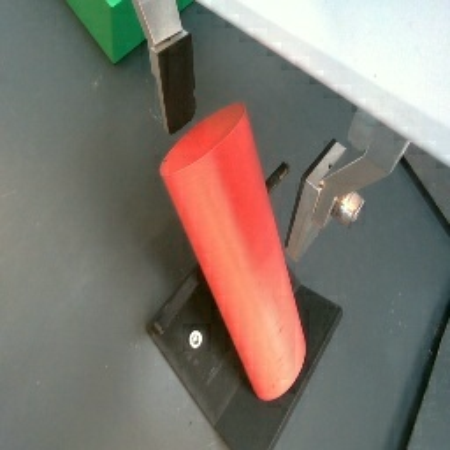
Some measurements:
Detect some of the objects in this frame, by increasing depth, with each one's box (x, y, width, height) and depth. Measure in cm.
1. red cylinder: [160, 104, 146, 297]; 12.8 cm
2. black plastic stand: [151, 269, 190, 181]; 21.4 cm
3. green box: [67, 0, 126, 63]; 22.1 cm

